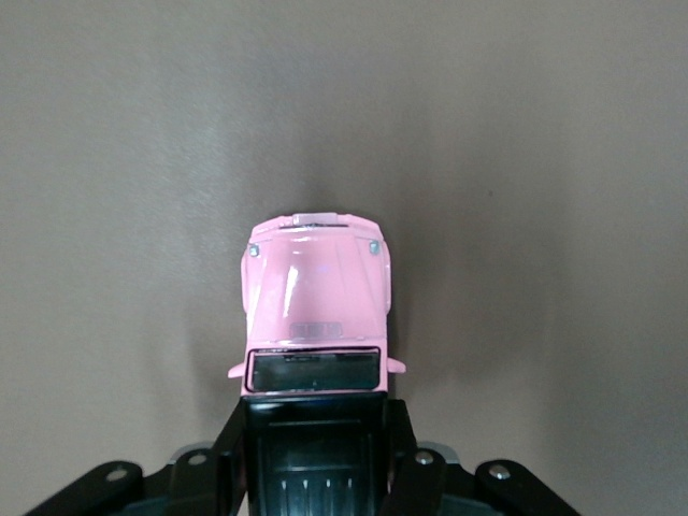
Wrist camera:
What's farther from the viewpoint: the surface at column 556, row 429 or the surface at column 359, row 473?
the surface at column 556, row 429
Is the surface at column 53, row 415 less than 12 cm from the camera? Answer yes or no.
no
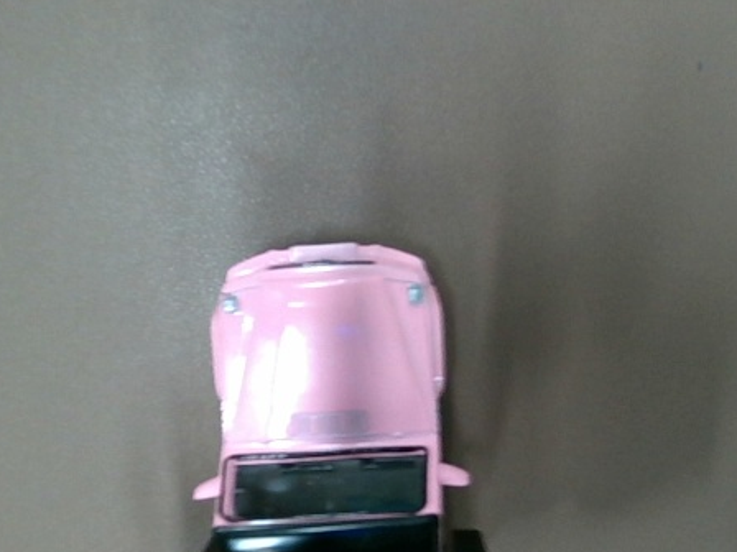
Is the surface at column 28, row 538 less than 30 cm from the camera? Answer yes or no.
yes
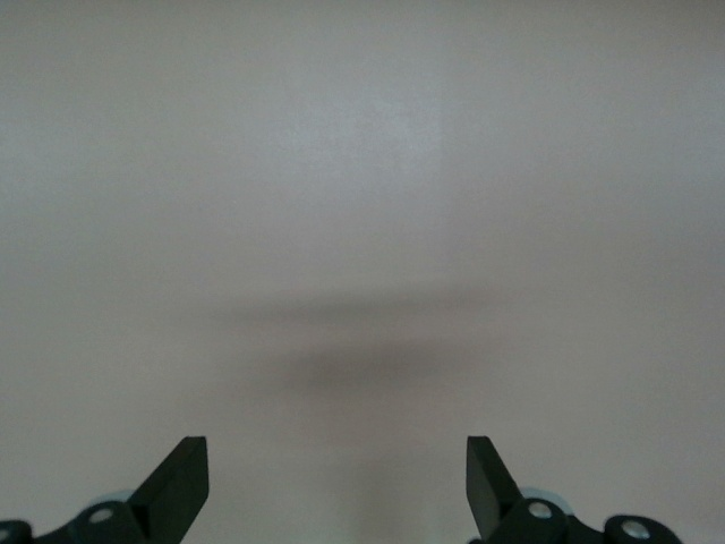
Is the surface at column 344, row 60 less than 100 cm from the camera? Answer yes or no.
yes
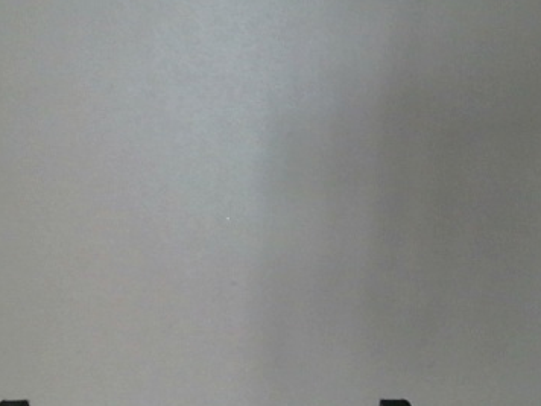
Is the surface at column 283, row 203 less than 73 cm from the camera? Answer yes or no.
yes
